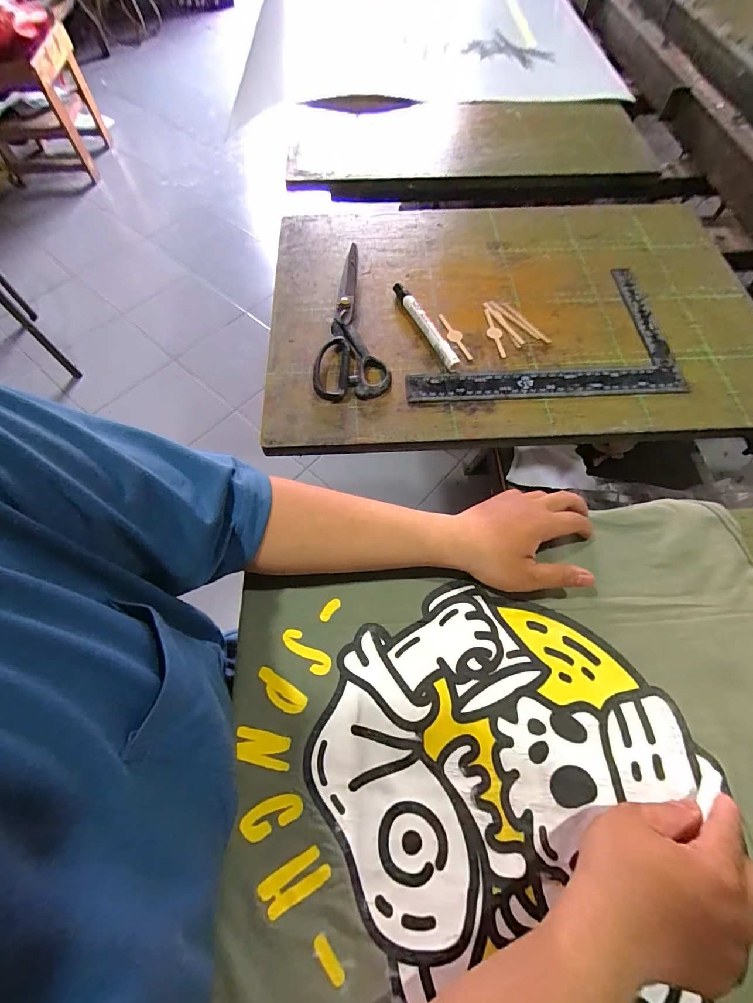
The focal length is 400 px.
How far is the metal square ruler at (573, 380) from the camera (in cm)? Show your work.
Edge pixels: (405, 385), (681, 372)
Real size across the line of sight ≈ 32.5 cm
Size in pixels = √((681 − 405)² + (385 − 372)²) = 276 px
Distance = focal length × real size ÷ size in pixels = 400 × 32.5 ÷ 276 = 47.1 cm
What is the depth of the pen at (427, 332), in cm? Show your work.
Edge pixels: (396, 283), (456, 368)
Real size across the line of sight ≈ 12.2 cm
Size in pixels = √((456 − 396)² + (368 − 283)²) = 104 px
Distance = focal length × real size ÷ size in pixels = 400 × 12.2 ÷ 104 = 46.9 cm
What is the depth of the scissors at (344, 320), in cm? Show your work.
Edge pixels: (349, 247), (388, 391)
Real size across the line of sight ≈ 17.5 cm
Size in pixels = √((388 − 349)² + (391 − 247)²) = 149 px
Distance = focal length × real size ÷ size in pixels = 400 × 17.5 ÷ 149 = 47.0 cm
